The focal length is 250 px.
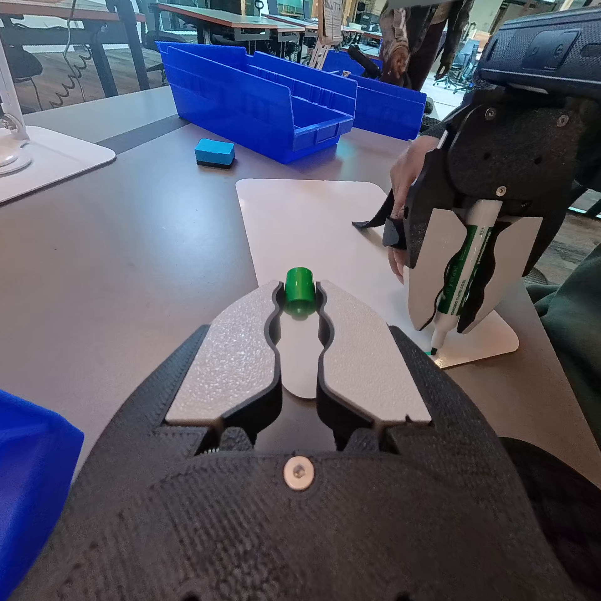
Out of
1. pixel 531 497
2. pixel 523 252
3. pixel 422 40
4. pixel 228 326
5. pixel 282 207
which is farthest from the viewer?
pixel 422 40

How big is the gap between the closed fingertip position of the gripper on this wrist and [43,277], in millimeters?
217

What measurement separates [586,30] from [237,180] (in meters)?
0.340

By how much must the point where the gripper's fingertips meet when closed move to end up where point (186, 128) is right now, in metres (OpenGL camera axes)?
(-0.209, 0.307, -0.320)

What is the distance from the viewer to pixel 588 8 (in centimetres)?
9.2

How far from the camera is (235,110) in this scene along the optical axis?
0.410 meters

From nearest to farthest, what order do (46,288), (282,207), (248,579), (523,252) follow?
(248,579) < (523,252) < (46,288) < (282,207)

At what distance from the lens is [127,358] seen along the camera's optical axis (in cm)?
17.2

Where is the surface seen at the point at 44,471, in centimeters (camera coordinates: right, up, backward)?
(-9.6, -6.4, -9.4)

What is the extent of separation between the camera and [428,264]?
0.565ft

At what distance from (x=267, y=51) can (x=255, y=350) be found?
4.660m

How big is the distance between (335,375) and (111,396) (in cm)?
15.5

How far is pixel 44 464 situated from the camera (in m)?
0.094

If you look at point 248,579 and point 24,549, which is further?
point 24,549

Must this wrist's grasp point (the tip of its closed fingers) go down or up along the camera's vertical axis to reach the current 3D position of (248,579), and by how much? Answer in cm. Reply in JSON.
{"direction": "down", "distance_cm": 5.1}

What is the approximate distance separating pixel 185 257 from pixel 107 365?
116mm

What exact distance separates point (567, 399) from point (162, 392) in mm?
290

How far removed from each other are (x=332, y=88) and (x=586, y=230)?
115.88 inches

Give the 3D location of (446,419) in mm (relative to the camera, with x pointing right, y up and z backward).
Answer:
(37, -30, -64)

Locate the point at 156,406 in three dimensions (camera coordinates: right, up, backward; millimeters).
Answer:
(-38, -28, -66)

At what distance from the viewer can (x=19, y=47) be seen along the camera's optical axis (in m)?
1.501

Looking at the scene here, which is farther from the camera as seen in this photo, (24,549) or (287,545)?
(24,549)

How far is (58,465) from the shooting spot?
10.2cm

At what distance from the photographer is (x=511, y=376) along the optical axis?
209mm

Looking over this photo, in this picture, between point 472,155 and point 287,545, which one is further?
point 472,155

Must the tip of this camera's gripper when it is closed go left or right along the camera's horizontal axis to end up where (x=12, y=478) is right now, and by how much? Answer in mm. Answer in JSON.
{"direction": "left", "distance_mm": 99}

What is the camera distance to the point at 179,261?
240 millimetres
